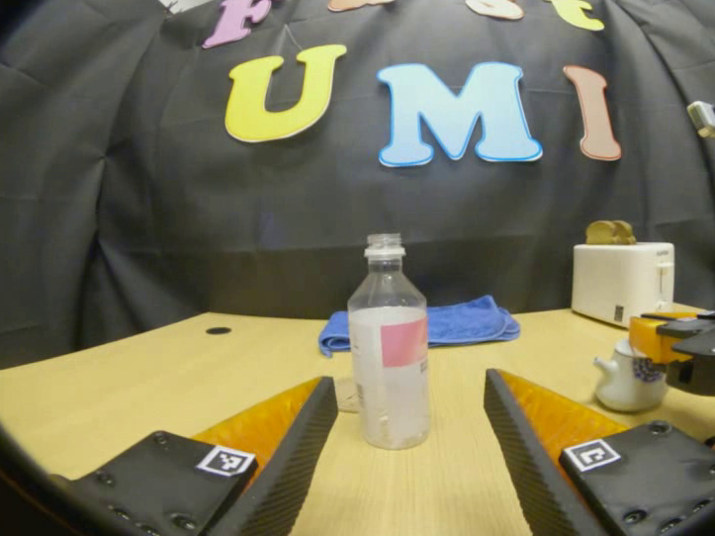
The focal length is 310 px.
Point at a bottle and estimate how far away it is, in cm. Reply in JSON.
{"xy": [388, 303], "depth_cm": 21.7}
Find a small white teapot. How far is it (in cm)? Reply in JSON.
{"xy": [630, 392], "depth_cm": 19.1}
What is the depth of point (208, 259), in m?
0.682
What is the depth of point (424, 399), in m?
0.226
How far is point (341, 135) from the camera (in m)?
0.662
